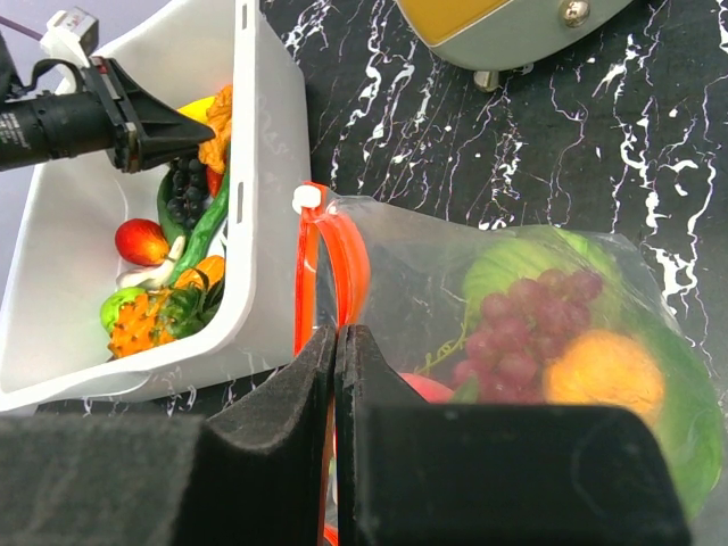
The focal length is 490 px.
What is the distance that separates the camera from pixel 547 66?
0.45 meters

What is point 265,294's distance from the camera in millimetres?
369

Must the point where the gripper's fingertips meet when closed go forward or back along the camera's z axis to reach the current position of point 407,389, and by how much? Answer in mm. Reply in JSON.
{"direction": "back", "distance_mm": 58}

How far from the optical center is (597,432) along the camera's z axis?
0.107ft

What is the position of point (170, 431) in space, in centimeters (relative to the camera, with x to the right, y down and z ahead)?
(-1.5, 1.2, 3.7)

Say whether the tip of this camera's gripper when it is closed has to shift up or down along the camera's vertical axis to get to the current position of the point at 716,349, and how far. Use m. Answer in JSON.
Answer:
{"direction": "down", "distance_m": 0.031}

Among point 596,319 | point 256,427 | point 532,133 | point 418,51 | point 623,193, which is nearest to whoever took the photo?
point 256,427

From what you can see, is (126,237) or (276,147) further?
(126,237)

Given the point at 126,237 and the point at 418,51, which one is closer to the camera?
the point at 418,51

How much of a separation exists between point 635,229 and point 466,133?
0.18m

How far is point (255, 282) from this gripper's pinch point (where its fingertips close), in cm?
20.3

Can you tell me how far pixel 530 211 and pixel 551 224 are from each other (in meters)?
0.02

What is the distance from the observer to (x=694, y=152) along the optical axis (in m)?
0.36

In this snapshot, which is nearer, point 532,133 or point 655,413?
point 655,413

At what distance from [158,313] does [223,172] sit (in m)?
0.22

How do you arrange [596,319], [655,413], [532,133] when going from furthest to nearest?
[532,133], [596,319], [655,413]

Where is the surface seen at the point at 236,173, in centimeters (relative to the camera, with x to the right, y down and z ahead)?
(-9.8, -7.6, 38.0)

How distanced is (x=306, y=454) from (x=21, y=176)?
73.3cm

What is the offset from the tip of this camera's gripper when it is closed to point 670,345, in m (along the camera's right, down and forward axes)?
(0.211, 0.029, 0.174)

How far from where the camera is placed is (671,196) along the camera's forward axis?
359 millimetres

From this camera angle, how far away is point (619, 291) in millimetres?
348

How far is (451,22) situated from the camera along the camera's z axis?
15.00 inches

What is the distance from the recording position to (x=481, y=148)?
454 millimetres

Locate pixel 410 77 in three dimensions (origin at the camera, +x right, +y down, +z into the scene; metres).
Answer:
(0.050, -0.209, 0.530)

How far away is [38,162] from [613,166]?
0.50 m

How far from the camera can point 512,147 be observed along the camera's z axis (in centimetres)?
43.9

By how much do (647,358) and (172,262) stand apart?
1.595ft
